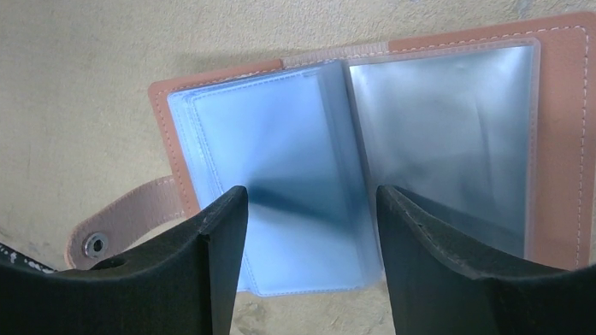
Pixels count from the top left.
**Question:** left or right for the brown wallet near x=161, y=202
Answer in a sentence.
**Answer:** With the gripper as reference, the brown wallet near x=161, y=202 sits to the left.

